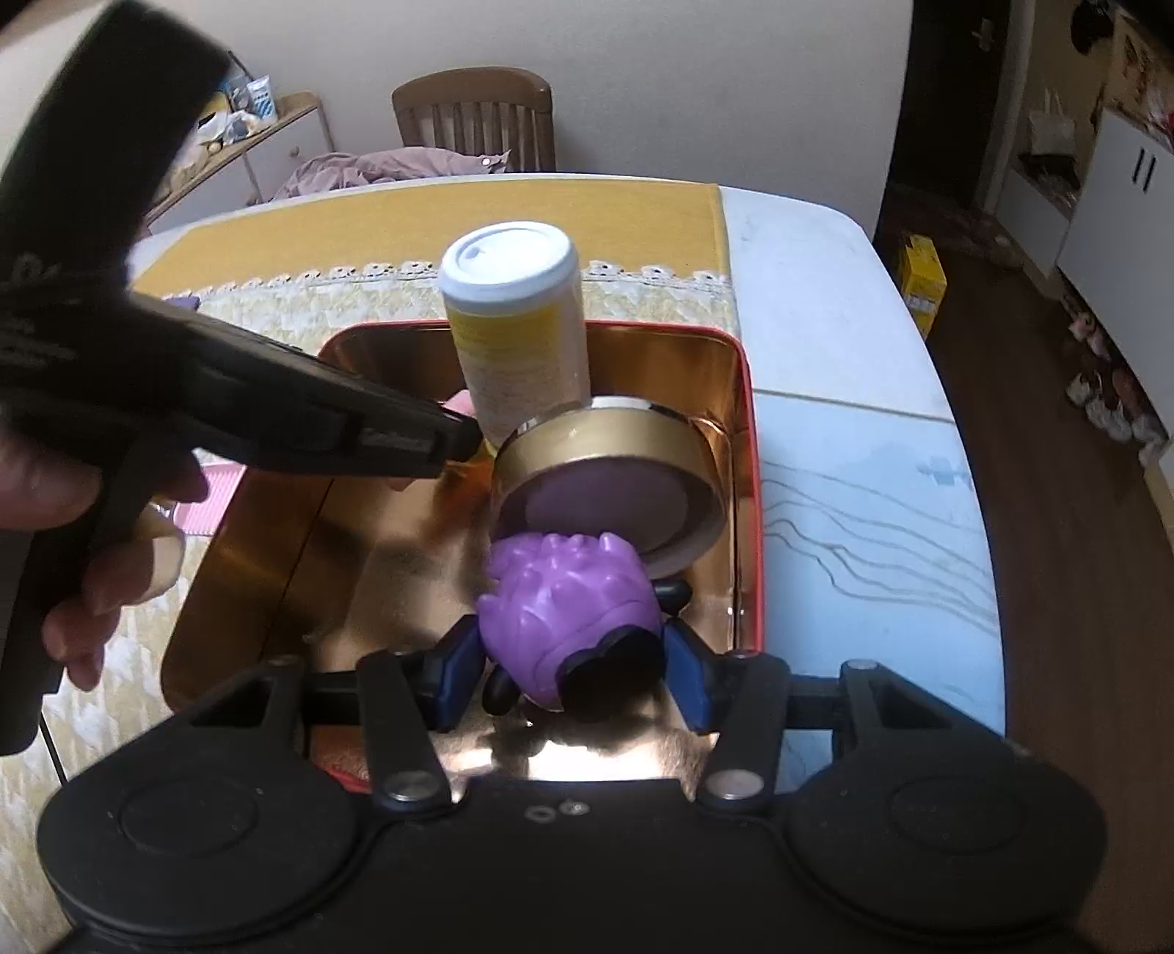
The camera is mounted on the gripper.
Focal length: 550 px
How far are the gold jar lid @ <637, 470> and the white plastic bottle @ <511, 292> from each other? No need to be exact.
About 6 centimeters
